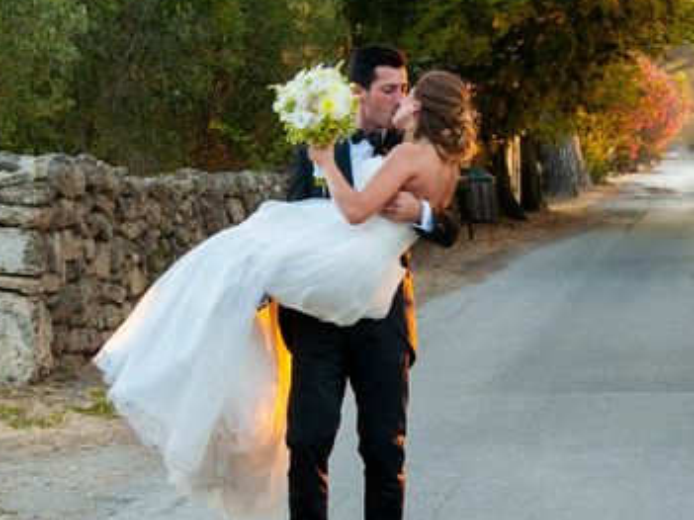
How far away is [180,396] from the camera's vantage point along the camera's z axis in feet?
20.9

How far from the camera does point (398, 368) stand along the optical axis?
21.1ft

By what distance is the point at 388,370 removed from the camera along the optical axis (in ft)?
21.0

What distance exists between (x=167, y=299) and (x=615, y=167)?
7050cm

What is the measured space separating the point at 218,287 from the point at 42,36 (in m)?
12.1

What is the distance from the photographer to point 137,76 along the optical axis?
2231cm

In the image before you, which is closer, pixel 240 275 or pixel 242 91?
pixel 240 275

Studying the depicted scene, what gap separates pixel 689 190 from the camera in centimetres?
5610

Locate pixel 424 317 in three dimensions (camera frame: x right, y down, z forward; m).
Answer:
(0.84, 0.62, 19.17)

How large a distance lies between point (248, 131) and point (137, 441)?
1289cm

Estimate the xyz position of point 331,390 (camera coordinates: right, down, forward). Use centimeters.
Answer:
(-6, 47, 639)

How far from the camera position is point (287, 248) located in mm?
6339

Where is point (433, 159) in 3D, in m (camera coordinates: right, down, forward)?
(0.32, -0.37, 6.43)

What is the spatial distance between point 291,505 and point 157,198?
10563 mm

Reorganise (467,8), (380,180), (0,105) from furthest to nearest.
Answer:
1. (467,8)
2. (0,105)
3. (380,180)

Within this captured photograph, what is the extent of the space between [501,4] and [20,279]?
56.8ft

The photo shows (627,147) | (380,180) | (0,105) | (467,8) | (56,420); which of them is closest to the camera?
(380,180)

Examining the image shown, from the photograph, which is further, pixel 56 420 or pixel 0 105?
pixel 0 105

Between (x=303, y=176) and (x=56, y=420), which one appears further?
(x=56, y=420)

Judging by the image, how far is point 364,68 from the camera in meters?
6.69

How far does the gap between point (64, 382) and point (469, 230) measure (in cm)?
1860

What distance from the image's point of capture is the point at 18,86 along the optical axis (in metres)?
18.2

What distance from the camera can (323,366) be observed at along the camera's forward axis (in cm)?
639
